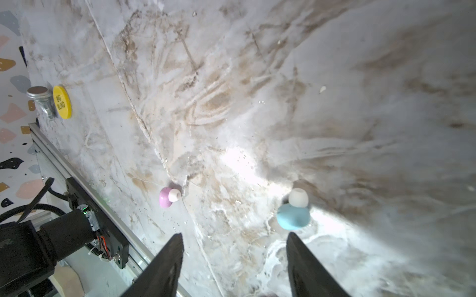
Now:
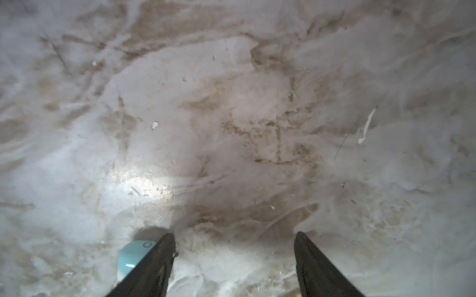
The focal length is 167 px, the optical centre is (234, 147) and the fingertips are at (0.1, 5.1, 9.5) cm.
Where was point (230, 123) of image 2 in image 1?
[417, 80]
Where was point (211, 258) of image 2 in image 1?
[363, 226]
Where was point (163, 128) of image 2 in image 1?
[331, 91]
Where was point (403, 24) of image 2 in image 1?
out of view
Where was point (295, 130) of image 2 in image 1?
out of view
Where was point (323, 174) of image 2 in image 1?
out of view
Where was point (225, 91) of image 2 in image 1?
[418, 42]
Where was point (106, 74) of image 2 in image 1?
[286, 49]
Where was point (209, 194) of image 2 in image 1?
[372, 160]
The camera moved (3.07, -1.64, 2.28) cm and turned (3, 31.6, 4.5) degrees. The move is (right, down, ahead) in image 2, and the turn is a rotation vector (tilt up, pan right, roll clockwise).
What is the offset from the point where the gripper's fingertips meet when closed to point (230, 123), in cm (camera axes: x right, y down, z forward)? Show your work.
Match in image 1: (417, 80)
Lens distortion: small
With the camera's turn undone = (417, 80) rotated by (-3, -31.6, -4.5) degrees = (277, 101)
Parallax in x = 277 − 230 = 47 px
Pixels from centre = 277 − 234 = 43 px
Depth = (focal length × move right − pixels from centre × move ahead) / parallax = (167 × 3.07 − 43 × 2.28) / 47 = (512.69 − 98.04) / 47 = 414.65 / 47 = 8.8 cm
Right of the camera = (x − centre x) × depth / focal length = (230 − 234) × 8.8 / 167 = -0.2 cm
Down from the camera = (y − centre y) × depth / focal length = (123 − 147) × 8.8 / 167 = -1.3 cm
Offset = (right, down, depth) − fingertips = (-0.2, -1.3, 8.8) − (0.1, 5.1, 9.5) = (-0.3, -6.4, -0.7) cm
Is that point where the fingertips would close? no
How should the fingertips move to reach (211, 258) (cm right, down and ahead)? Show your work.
Match in image 1: (363, 226)
Lens distortion: small
With the camera's turn undone = (363, 226) rotated by (-3, -31.6, -4.5) degrees = (258, 214)
Parallax in x = 258 − 211 = 47 px
Pixels from centre = 258 − 234 = 24 px
Depth = (focal length × move right − pixels from centre × move ahead) / parallax = (167 × 3.07 − 24 × 2.28) / 47 = (512.69 − 54.72) / 47 = 457.97 / 47 = 9.7 cm
Right of the camera ≈ -1.3 cm
Down from the camera ≈ 6.0 cm
Offset = (right, down, depth) − fingertips = (-1.3, 6.0, 9.7) − (0.1, 5.1, 9.5) = (-1.4, 0.9, 0.2) cm
Is that point where the fingertips would close? yes
